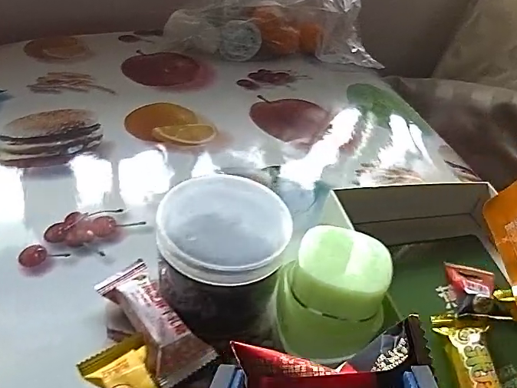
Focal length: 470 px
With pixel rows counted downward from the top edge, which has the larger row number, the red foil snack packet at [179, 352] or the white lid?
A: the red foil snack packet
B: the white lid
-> A
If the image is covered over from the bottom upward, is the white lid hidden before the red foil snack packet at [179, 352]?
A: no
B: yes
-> A
